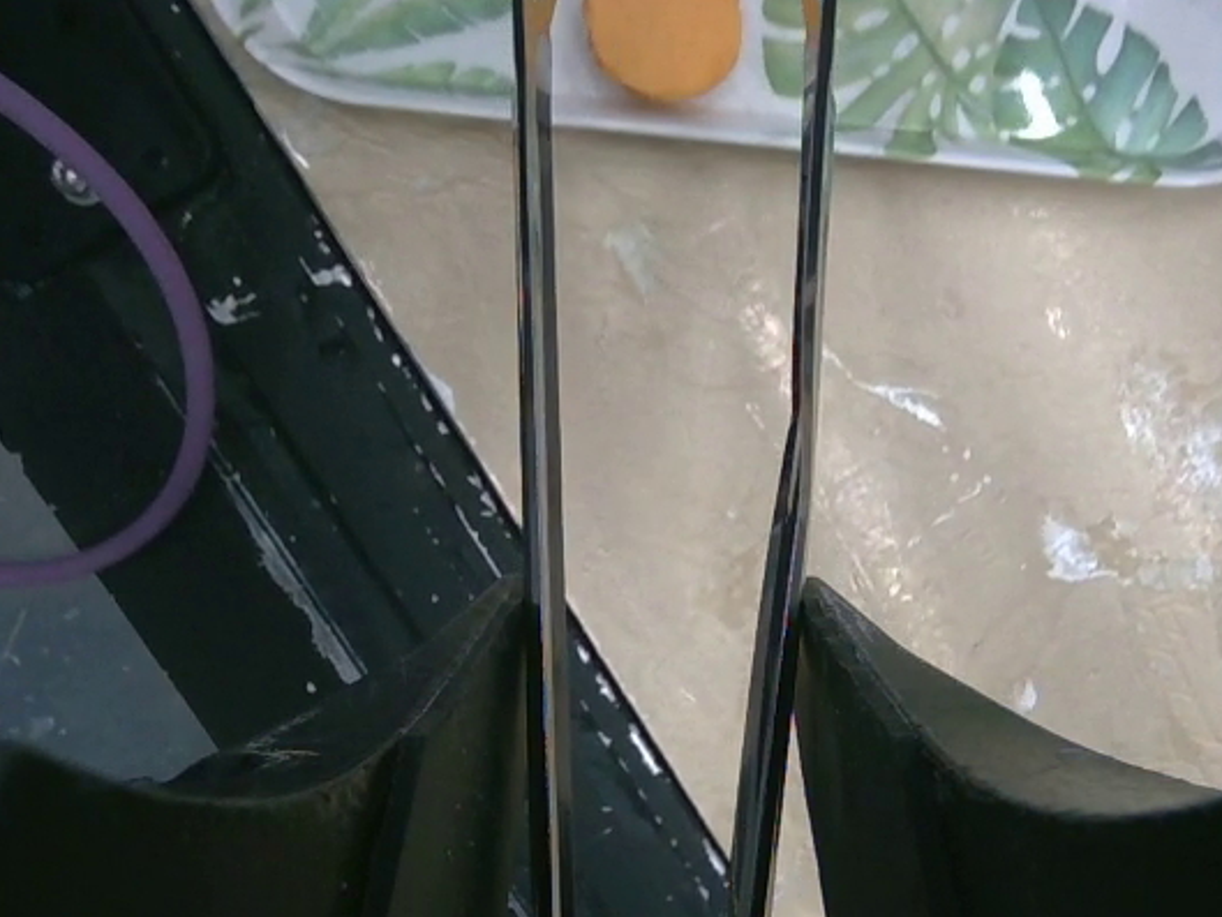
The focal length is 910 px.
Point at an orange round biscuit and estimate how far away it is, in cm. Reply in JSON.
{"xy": [661, 5], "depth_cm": 23.0}
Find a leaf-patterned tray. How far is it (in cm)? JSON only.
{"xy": [1149, 51], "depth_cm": 25.2}
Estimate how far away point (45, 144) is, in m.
0.237
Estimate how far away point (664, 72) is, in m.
0.233
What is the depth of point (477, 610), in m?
0.128
